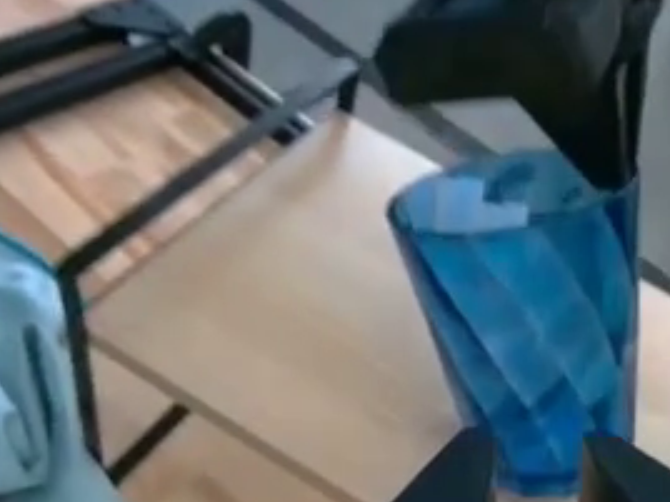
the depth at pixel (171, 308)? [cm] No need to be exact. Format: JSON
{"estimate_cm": 37}
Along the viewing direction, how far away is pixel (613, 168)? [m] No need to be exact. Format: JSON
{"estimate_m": 0.27}
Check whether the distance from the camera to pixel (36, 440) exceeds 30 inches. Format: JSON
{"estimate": false}
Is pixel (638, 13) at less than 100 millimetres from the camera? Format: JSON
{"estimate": false}
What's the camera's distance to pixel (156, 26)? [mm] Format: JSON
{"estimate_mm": 732}
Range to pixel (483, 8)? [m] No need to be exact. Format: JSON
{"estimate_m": 0.18}
